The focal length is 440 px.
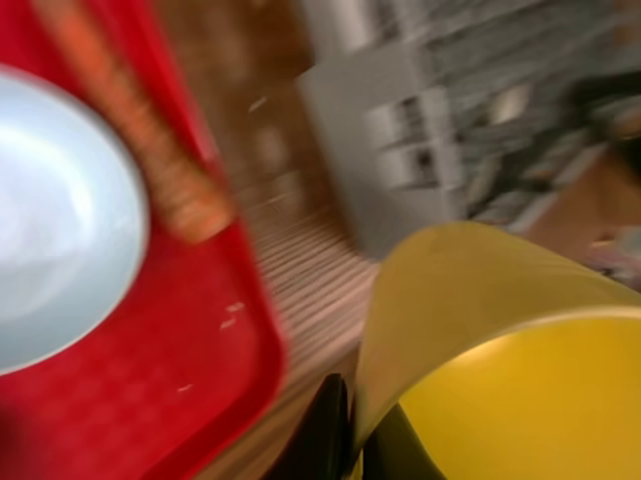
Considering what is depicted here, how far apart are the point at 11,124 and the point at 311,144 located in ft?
0.594

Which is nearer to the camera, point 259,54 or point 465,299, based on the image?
point 465,299

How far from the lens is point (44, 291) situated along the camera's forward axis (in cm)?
22.5

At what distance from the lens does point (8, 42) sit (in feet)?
0.705

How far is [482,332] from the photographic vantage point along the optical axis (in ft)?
0.220

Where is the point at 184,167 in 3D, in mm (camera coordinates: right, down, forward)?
(-72, -39, 238)

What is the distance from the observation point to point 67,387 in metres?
0.239

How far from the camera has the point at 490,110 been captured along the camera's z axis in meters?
0.426

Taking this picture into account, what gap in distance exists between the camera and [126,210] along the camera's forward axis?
0.220 metres

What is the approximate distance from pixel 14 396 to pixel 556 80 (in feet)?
1.813

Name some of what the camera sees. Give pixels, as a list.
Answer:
- cup (558, 360)

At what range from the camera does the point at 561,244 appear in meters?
0.626

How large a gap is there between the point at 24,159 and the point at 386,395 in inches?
8.75

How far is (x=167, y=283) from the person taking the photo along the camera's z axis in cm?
26.7

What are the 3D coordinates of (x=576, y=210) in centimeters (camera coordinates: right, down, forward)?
(40.7, -4.8, 65.4)

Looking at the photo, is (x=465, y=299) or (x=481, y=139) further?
(x=481, y=139)

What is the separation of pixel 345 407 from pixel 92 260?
0.625 feet

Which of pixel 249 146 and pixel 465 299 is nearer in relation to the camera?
pixel 465 299
